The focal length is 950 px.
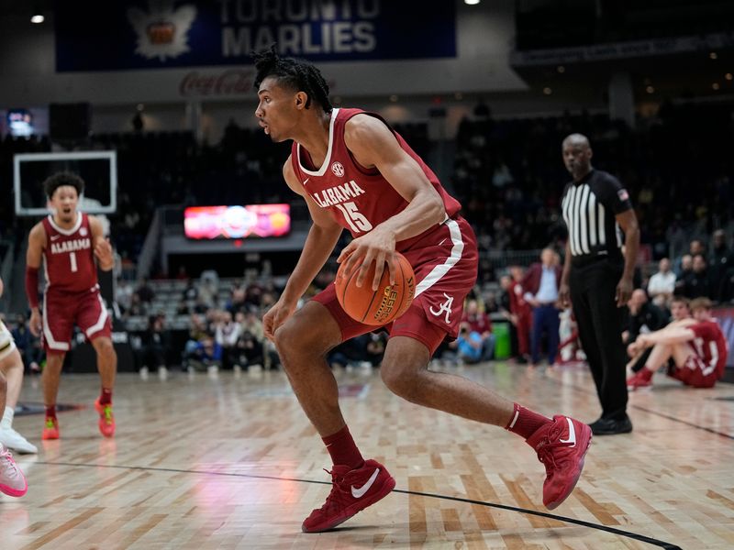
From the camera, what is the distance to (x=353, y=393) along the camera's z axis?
995cm

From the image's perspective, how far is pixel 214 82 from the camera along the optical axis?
29688mm

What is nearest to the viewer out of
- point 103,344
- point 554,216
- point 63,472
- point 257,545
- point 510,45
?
point 257,545

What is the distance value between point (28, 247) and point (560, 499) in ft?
15.0

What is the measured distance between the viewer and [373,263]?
2914mm

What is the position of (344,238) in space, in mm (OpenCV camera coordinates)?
(-545, -879, 23109)

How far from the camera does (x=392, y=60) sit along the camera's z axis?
96.5ft

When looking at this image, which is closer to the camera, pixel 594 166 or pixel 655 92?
pixel 594 166

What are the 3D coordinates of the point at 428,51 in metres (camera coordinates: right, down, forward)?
(1.88, -6.90, 29.41)

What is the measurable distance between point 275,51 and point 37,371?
14304mm

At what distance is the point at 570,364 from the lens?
45.5ft

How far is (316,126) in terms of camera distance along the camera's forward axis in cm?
333

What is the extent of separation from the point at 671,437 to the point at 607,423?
1.23ft

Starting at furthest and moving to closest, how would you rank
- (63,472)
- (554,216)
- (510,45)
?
(510,45), (554,216), (63,472)

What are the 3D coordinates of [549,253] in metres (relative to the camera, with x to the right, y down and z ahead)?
(2.69, -0.32, 14.06)

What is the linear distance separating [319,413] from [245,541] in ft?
1.75

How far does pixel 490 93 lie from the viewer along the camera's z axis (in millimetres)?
29938

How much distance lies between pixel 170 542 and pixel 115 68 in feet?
94.6

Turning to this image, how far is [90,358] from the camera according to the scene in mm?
16062

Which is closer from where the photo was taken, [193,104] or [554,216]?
[554,216]

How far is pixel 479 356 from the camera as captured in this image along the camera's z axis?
15.9 metres

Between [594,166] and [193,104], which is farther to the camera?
[193,104]

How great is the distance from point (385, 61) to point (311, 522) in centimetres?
2733
